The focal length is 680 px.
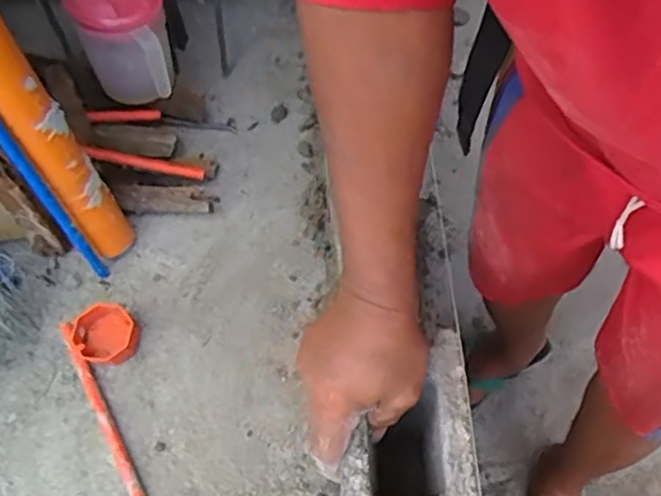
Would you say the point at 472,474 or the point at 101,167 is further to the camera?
the point at 101,167

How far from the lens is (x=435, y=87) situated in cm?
41.0

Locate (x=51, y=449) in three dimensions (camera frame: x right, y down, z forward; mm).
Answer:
(-485, 357, 1211)

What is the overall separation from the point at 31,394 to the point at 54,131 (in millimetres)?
477

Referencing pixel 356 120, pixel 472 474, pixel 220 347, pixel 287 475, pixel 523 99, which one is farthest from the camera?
pixel 220 347

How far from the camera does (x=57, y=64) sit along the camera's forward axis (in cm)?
135.4

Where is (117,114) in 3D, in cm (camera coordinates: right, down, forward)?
(-42.2, -26.4, 143.8)

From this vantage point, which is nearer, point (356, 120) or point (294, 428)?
point (356, 120)

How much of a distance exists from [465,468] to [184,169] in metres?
1.07

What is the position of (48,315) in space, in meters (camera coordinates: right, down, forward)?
(-0.527, 0.133, 1.328)

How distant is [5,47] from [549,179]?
0.83 metres

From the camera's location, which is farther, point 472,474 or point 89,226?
point 89,226

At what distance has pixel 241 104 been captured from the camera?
58.54 inches

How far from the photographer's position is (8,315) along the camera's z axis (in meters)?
1.30

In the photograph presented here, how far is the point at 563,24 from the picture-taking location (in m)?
0.30

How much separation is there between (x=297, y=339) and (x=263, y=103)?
21.03 inches

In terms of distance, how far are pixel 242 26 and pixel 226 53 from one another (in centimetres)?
7.7

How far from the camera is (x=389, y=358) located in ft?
1.47

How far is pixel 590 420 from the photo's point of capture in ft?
2.89

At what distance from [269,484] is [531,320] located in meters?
0.53

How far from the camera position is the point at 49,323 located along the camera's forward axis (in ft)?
4.33

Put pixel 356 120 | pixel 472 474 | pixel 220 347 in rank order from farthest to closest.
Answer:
pixel 220 347
pixel 472 474
pixel 356 120

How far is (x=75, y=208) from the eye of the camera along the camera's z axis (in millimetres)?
1226
